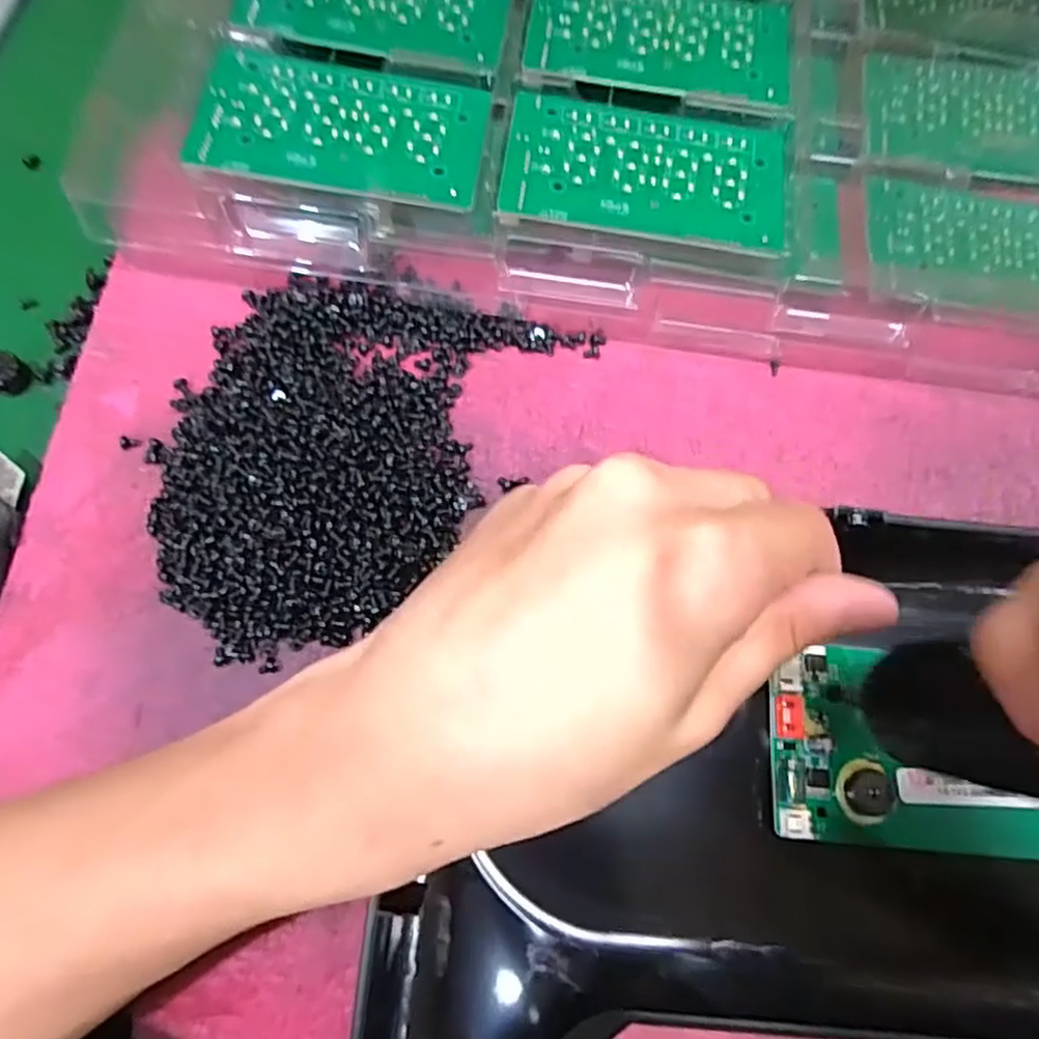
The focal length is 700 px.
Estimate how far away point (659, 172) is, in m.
0.264
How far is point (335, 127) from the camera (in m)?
0.262
